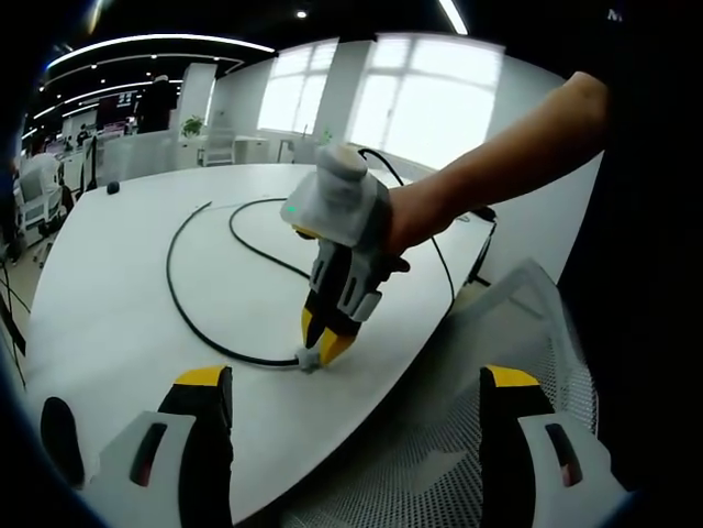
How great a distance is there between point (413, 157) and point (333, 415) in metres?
2.706

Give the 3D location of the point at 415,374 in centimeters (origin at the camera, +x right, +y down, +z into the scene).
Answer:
(8.2, 14.5, 28.2)

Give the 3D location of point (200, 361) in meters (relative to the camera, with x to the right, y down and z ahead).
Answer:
(-0.167, 0.102, 0.195)

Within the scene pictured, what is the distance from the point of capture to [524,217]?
71.04 inches

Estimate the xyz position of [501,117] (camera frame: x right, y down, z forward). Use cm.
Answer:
(145.9, -149.2, 161.2)

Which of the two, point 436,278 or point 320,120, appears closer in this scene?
point 436,278

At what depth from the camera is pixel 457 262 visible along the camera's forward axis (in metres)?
0.599

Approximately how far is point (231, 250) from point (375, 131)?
281.0 centimetres

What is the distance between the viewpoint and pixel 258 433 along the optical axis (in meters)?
0.155

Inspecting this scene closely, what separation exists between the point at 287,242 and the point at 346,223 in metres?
0.317

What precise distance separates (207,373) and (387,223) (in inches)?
7.02

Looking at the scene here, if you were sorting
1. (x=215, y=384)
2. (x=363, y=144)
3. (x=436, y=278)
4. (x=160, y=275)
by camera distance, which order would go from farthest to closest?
(x=363, y=144), (x=436, y=278), (x=160, y=275), (x=215, y=384)

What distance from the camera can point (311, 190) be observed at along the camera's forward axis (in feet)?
0.559

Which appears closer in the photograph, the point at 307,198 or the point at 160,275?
the point at 307,198

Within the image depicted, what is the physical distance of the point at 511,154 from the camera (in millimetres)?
160

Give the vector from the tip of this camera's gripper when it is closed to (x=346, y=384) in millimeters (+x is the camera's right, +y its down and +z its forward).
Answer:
(-13, 69, 114)

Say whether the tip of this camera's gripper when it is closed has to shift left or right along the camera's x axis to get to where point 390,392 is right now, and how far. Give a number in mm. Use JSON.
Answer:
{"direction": "right", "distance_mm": 37}

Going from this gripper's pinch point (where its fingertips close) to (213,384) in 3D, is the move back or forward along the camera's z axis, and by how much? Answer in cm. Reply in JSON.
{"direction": "back", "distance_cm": 4.3}

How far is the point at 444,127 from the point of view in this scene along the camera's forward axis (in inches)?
81.16

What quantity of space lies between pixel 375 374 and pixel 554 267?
2463 mm

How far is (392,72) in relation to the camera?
213.8 centimetres

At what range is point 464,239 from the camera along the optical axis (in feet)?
2.708

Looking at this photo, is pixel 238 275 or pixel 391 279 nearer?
pixel 238 275

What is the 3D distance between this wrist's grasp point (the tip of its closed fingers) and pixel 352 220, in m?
0.112

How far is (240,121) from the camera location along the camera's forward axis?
4324 millimetres

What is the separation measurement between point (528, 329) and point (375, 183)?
24.8 centimetres

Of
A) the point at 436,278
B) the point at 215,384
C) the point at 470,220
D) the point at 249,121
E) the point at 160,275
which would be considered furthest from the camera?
the point at 249,121
